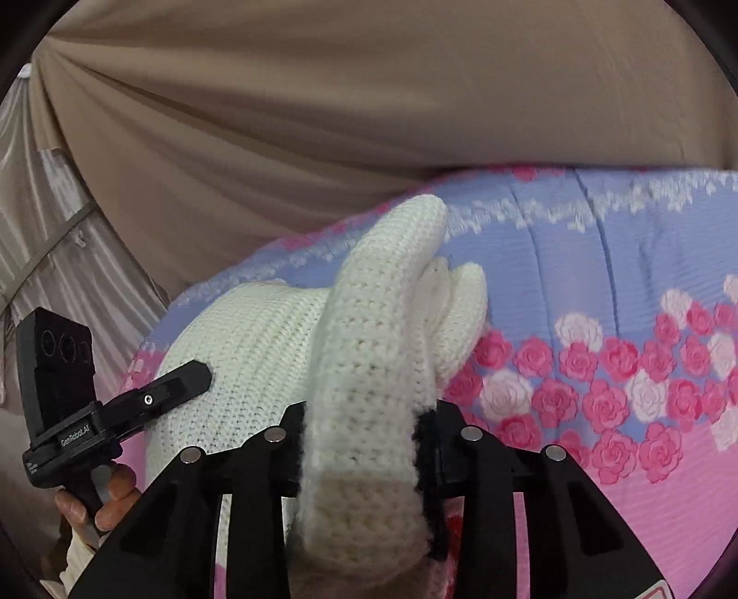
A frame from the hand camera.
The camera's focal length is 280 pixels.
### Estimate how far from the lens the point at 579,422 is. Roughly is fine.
Around 13 cm

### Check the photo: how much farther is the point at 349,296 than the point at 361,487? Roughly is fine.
Around 4 cm

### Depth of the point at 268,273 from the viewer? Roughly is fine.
Around 39 cm

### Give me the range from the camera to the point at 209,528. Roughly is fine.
Around 5 cm

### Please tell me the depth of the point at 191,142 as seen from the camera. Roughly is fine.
Around 36 cm

